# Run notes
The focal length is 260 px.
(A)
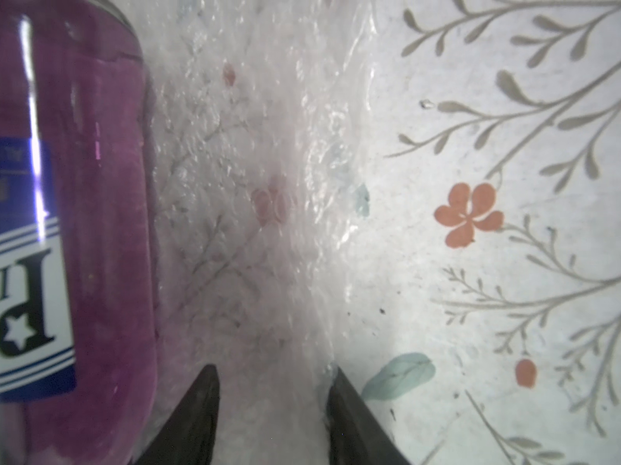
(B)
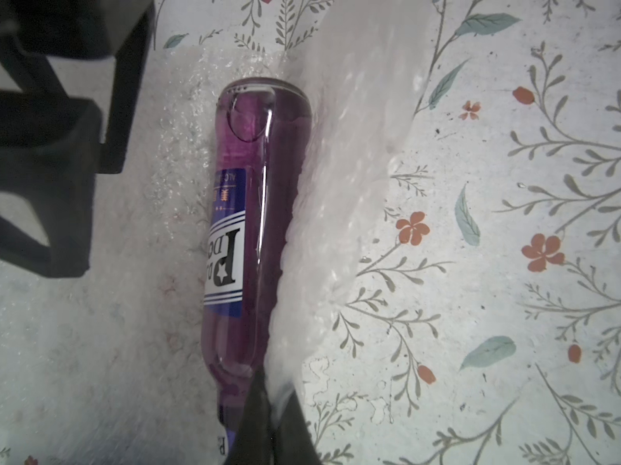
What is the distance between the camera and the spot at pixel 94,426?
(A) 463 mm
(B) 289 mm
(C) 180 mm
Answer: C
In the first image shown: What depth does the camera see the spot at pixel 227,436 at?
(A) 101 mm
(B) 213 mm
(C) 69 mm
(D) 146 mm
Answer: A
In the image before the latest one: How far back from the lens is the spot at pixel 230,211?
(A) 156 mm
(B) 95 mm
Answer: B
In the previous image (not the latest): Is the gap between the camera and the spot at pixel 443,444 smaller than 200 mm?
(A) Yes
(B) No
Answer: A
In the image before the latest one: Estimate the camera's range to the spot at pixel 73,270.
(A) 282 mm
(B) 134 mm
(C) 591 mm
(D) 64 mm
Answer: D
